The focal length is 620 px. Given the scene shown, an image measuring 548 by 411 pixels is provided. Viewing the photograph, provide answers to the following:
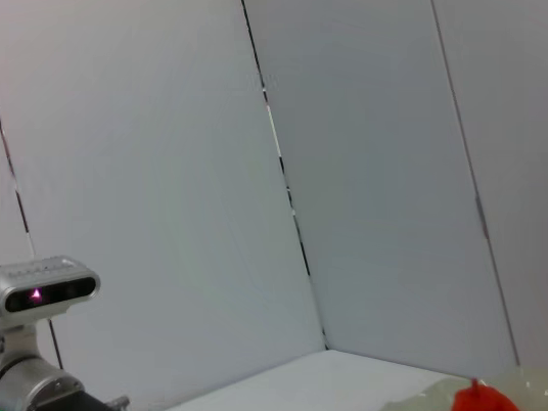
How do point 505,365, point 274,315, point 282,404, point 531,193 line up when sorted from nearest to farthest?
point 531,193 < point 505,365 < point 282,404 < point 274,315

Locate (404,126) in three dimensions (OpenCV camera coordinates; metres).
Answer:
(0.158, -0.096, 0.755)

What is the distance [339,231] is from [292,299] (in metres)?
0.168

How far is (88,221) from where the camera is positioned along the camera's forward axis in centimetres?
91.3

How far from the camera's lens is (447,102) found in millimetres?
684

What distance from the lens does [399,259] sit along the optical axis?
2.697 ft

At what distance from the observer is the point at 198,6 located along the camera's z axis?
1015 millimetres

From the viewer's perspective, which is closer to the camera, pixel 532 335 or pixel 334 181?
pixel 532 335

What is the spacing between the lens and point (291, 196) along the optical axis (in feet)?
3.425

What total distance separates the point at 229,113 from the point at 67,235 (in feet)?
1.054

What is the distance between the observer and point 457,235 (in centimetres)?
71.4

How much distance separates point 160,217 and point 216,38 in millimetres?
312

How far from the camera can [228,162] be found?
101.2cm

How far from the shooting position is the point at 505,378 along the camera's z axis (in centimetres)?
58.1

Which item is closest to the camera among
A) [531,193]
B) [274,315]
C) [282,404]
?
[531,193]

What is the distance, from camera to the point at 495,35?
610 millimetres

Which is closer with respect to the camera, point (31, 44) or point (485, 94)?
point (485, 94)

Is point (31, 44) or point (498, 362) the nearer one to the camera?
point (498, 362)

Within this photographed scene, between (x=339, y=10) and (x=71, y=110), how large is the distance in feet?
1.358

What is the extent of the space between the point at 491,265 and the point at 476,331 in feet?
0.301

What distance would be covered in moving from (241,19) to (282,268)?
42.3 cm

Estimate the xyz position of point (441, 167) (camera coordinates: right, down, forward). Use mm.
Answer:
(191, -44, 713)

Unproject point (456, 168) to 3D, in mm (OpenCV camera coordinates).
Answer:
(203, -42, 693)
